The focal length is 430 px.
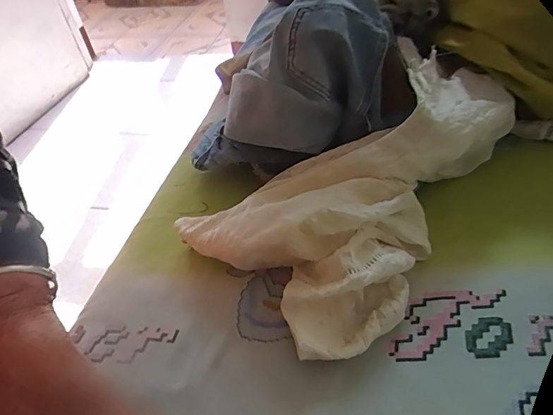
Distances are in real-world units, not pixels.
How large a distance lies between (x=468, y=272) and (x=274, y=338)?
0.749ft

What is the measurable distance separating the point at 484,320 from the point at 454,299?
0.04 metres

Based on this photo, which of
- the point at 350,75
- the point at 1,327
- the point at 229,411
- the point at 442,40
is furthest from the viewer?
the point at 442,40

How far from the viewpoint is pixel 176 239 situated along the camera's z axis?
21.37 inches

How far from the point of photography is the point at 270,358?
434 mm

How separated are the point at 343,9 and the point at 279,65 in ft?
0.31

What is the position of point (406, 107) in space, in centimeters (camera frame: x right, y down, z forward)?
(14.9, -11.5, 49.1)

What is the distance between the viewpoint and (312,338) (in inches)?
15.92

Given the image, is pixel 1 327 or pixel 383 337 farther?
pixel 383 337

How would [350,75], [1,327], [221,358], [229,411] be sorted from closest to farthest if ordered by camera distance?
[1,327]
[229,411]
[221,358]
[350,75]

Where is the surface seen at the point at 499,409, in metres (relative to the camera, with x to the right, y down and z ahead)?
(0.194, 0.175, 0.372)

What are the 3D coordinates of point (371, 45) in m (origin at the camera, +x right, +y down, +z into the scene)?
(0.109, -0.185, 0.489)

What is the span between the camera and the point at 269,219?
1.443ft

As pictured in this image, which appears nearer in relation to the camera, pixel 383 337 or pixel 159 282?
pixel 383 337

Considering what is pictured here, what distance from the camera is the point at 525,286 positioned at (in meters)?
0.46

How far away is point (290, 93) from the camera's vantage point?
1.560 feet

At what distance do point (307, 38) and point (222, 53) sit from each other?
6.291 ft

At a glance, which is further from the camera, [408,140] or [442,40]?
[442,40]

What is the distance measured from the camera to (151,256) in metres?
0.54

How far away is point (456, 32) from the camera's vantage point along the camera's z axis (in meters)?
0.60

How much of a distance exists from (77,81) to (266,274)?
2.04 m

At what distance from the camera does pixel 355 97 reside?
49.4 centimetres

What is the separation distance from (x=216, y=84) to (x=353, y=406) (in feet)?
6.94
